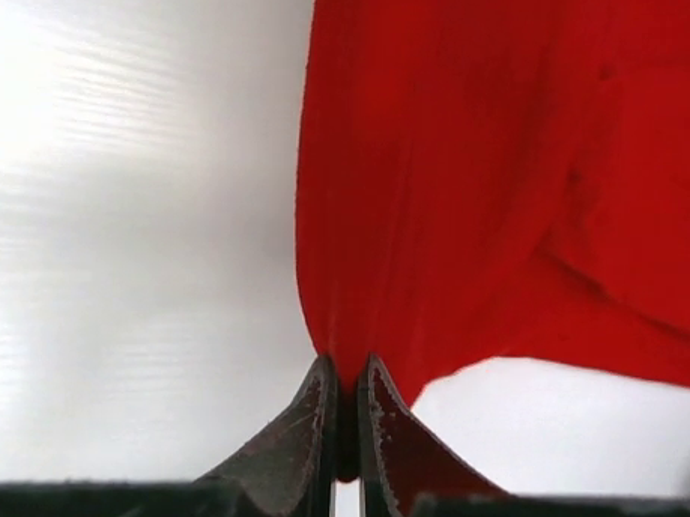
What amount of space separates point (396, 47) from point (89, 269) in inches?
5.76

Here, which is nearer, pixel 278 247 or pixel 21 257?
pixel 21 257

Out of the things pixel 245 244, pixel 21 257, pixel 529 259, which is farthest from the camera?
pixel 529 259

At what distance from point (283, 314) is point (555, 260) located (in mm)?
142

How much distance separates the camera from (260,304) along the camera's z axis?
24.4cm

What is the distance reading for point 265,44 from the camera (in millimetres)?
230

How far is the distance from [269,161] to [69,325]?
9.7cm

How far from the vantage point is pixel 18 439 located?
21.7 centimetres

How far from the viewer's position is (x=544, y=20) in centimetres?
26.9

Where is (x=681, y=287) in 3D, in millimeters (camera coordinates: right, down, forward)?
(193, 17, 329)

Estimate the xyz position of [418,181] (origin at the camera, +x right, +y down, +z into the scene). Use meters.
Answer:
(0.032, -0.033, 0.255)

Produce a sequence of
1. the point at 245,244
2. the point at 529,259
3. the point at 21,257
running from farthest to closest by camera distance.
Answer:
the point at 529,259 > the point at 245,244 > the point at 21,257

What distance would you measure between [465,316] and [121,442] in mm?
160

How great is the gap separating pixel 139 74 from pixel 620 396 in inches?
11.66

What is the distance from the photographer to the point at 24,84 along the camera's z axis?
0.20 meters

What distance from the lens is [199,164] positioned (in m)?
0.23

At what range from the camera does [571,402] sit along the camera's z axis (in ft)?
1.03

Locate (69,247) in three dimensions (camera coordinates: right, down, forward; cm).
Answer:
(-9.9, -0.4, 21.4)

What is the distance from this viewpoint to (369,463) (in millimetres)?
84

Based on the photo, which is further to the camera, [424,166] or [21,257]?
[424,166]

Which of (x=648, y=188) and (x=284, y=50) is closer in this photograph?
(x=284, y=50)

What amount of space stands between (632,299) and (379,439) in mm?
270

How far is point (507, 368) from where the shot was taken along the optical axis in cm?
29.6
